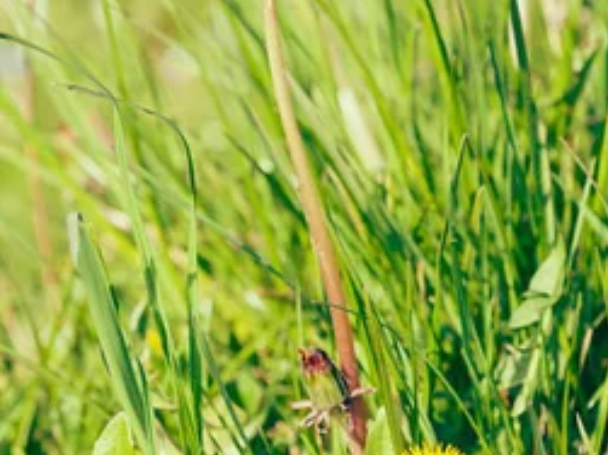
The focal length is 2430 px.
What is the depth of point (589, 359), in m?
0.82
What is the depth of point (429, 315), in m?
0.83
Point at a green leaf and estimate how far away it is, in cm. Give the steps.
Location: (112, 332)
Edges: (73, 216), (151, 448)
Span in the image = sqrt((151 - 73)^2 + (448 - 216)^2) = 245 px
Physical span: about 7.3 cm
Depth = focal length * physical span / span in the image = 2430 * 7.3 / 245 = 72.4 cm
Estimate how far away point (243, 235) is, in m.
0.92
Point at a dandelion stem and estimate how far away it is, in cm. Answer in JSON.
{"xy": [316, 211], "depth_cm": 74.9}
